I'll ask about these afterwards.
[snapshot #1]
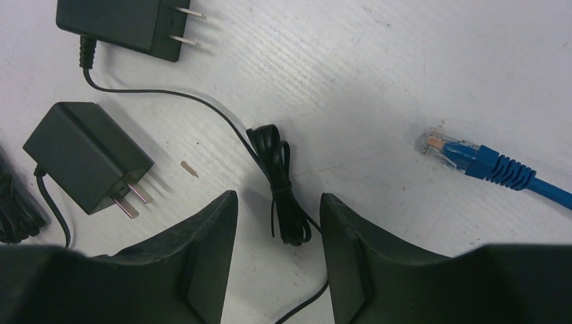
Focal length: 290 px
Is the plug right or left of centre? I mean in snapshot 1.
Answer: left
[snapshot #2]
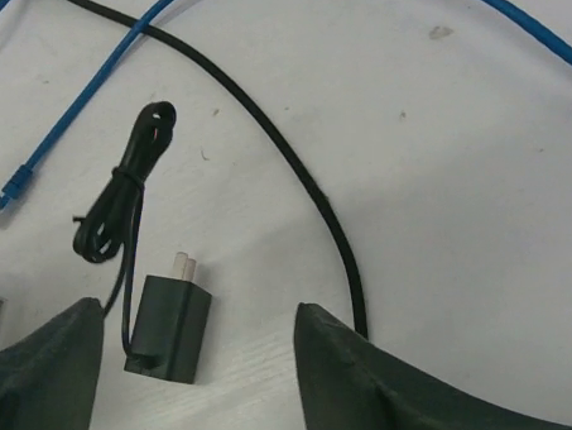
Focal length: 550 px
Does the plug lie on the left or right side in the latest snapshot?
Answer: left
